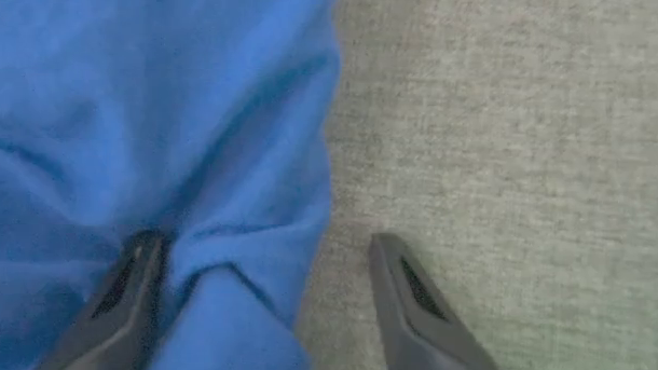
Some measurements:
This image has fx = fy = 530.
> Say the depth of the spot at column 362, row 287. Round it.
10 centimeters
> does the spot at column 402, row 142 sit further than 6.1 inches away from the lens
no
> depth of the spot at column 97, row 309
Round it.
8 centimeters
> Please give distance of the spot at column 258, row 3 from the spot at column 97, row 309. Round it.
6 centimeters
